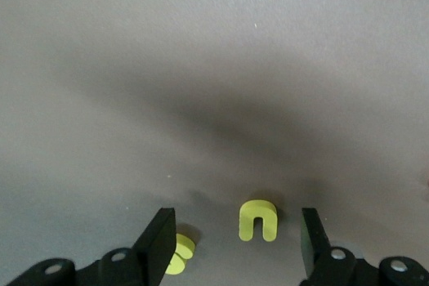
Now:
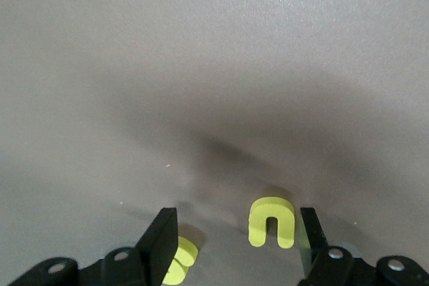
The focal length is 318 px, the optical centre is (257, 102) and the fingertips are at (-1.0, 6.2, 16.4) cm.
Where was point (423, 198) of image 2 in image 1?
[380, 198]
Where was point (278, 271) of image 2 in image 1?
[263, 260]
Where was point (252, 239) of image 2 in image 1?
[242, 234]
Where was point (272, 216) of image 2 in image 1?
[258, 216]
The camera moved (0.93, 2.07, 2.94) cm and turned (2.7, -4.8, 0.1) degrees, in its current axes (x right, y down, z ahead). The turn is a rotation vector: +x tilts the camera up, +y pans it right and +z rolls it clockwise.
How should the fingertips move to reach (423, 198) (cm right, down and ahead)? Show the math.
Same point in image 1: (380, 198)
Lens distortion: small
With the camera's turn undone = (380, 198) rotated by (-2.7, 4.8, -0.1) degrees = (414, 218)
Shift in y = 218 - 198 = 20 px
Pixels from centre = 218 - 102 = 116 px
Depth = (focal length × move down - pixels from centre × move ahead) / shift = (318 × 2.07 - 116 × 2.94) / 20 = (658.26 - 341.04) / 20 = 317.22 / 20 = 15.9 cm
Right of the camera ≈ 8.5 cm
Down from the camera ≈ 4.8 cm
From the fingertips = (right, down, depth) - fingertips = (8.5, 4.8, 15.9) - (-1.0, 6.2, 16.4) = (9.5, -1.4, -0.5) cm
Would closing now pinch that exact spot? no
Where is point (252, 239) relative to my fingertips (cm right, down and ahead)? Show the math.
Same point in image 1: (242, 234)
Lens distortion: small
With the camera's turn undone = (242, 234) rotated by (-2.7, 4.8, -0.1) degrees = (269, 252)
Shift in x = 269 - 252 = 17 px
Pixels from centre = 269 - 257 = 12 px
Depth = (focal length × move right - pixels from centre × move ahead) / shift = (318 × 0.93 - 12 × 2.94) / 17 = (295.74 - 35.28) / 17 = 260.46 / 17 = 15.3 cm
Right of the camera = (x - centre x) × depth / focal length = (252 - 257) × 15.3 / 318 = -0.2 cm
Down from the camera = (y - centre y) × depth / focal length = (239 - 102) × 15.3 / 318 = 6.6 cm
From the fingertips = (right, down, depth) - fingertips = (-0.2, 6.6, 15.3) - (-1.0, 6.2, 16.4) = (0.8, 0.4, -1.1) cm
Would closing now pinch that exact spot? yes
